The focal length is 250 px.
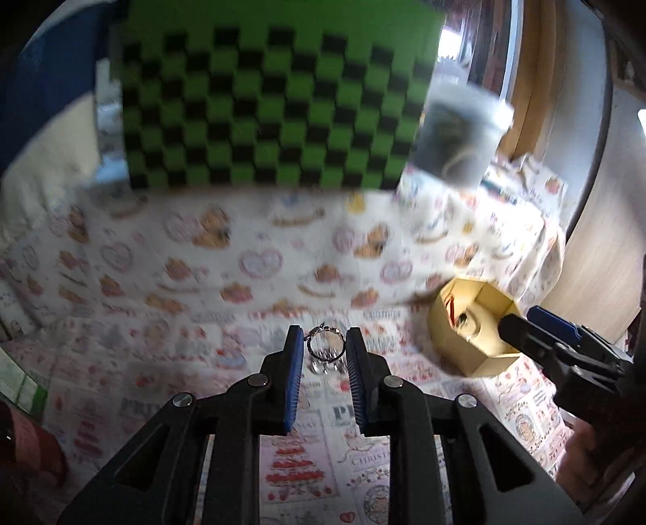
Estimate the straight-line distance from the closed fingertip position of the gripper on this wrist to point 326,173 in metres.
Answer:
0.092

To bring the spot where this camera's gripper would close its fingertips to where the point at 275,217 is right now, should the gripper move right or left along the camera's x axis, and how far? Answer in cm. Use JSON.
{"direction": "left", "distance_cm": 3.2}

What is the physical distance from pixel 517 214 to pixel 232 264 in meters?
0.315

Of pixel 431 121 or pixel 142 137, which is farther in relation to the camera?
pixel 431 121

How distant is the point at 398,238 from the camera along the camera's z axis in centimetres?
21.5

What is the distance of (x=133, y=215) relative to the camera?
0.465ft

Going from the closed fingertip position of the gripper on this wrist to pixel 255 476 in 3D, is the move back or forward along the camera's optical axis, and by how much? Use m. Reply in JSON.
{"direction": "back", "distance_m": 0.086}

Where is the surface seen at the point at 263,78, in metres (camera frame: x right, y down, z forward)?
(-0.028, -0.093, 0.092)

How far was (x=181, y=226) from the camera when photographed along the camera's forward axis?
0.521 feet

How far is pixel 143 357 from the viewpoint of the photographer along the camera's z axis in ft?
0.556

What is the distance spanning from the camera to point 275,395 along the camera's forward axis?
0.072m

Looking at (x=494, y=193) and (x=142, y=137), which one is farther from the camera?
(x=494, y=193)

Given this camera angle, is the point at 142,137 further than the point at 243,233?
No

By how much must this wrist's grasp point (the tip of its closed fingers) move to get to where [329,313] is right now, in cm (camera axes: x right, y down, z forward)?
(0.8, 1.0, 12.0)

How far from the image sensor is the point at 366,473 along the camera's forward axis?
135 millimetres

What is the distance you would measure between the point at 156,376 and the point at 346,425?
160 mm

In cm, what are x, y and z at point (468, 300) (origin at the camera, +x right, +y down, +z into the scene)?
(20.0, 4.2, 29.3)

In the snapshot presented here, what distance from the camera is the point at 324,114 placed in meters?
0.112

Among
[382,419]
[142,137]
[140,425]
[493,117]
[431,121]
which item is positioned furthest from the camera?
[431,121]

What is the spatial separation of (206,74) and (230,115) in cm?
2.7

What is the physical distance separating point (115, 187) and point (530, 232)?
0.445m

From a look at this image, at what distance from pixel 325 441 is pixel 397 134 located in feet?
0.702

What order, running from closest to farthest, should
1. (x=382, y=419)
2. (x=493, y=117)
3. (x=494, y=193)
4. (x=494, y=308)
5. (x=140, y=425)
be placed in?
(x=382, y=419) < (x=140, y=425) < (x=493, y=117) < (x=494, y=193) < (x=494, y=308)

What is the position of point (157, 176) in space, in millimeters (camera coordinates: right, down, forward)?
(-95, -54, 113)

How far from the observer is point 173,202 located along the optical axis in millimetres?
146

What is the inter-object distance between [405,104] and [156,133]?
139mm

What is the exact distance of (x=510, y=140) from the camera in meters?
0.316
